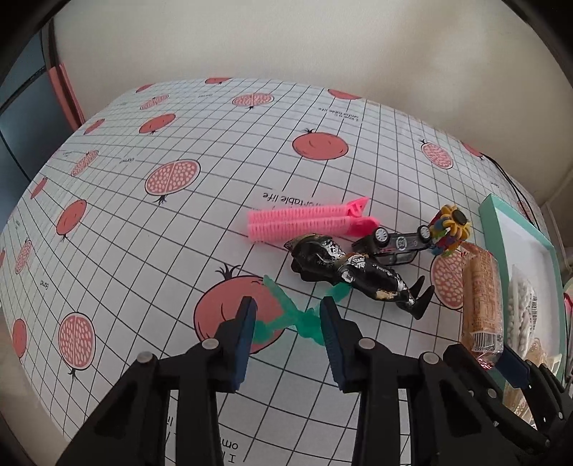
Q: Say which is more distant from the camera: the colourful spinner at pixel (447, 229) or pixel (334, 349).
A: colourful spinner at pixel (447, 229)
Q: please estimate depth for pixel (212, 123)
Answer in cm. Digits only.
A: 28.0
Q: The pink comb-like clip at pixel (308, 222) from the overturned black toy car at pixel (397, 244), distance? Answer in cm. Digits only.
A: 7.1
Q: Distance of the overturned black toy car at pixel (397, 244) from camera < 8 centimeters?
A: no
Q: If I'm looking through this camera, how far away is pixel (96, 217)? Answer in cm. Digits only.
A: 19.5
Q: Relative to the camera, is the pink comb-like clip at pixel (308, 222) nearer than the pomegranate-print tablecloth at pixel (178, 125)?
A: yes
